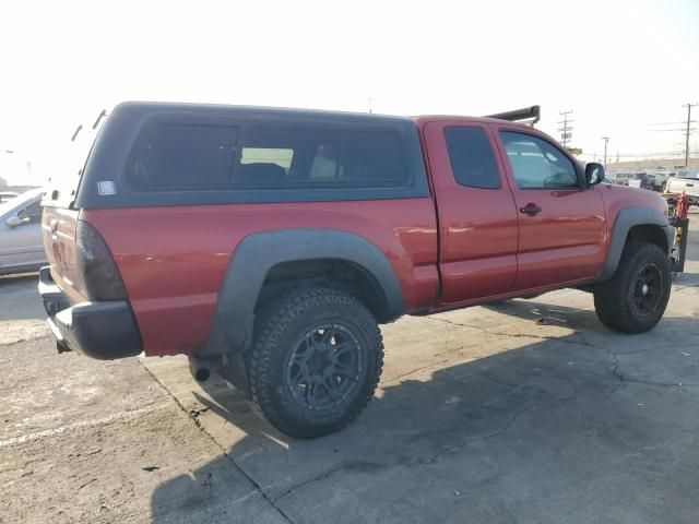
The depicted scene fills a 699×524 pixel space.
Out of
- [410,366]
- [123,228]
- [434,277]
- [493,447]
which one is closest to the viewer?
[123,228]

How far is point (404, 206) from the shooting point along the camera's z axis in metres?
3.47

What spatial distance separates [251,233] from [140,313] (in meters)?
0.71

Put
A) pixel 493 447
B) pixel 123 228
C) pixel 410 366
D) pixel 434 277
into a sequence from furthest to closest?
pixel 410 366 > pixel 434 277 > pixel 493 447 > pixel 123 228

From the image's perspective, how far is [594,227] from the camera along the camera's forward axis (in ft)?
15.2

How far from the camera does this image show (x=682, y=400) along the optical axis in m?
3.66

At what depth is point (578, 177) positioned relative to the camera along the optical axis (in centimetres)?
464

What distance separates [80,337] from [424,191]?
2.27 m

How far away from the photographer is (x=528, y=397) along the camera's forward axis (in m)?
3.76

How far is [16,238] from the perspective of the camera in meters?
8.65

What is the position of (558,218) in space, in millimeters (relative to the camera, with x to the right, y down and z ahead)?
(1749, -361, 4379)

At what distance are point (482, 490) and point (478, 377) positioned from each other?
161 centimetres

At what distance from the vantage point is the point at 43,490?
8.89 feet

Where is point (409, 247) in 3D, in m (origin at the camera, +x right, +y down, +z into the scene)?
(0.40, -0.10, 3.49)

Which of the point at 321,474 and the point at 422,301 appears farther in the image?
the point at 422,301

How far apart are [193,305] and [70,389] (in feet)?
6.66

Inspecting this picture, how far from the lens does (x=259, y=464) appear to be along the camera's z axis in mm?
2932

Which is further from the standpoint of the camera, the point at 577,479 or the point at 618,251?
the point at 618,251

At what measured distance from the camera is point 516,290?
14.1 ft

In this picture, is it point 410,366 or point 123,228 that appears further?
point 410,366

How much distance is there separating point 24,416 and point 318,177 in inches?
103

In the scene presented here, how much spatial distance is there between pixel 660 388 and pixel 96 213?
12.9 ft

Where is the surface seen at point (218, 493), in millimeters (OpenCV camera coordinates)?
(-661, 1175, 2652)
